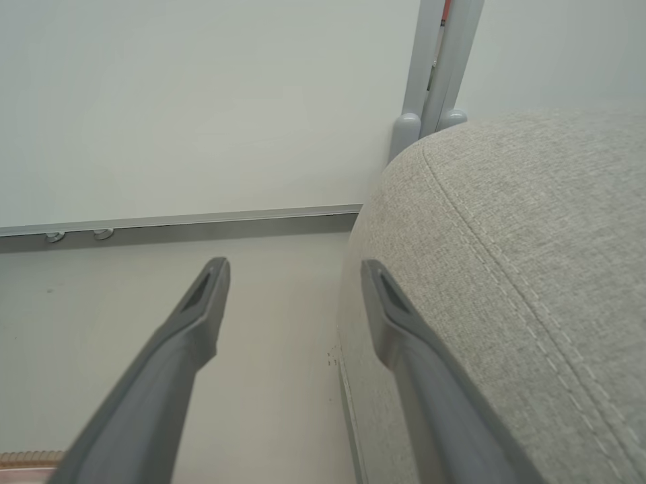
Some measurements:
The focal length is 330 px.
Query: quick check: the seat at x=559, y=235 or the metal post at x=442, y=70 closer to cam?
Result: The seat.
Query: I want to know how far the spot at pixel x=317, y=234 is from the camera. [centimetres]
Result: 68.8 centimetres.
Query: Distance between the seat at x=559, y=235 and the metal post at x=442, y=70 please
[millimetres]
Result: 423 millimetres.
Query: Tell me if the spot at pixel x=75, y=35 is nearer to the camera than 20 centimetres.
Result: No.
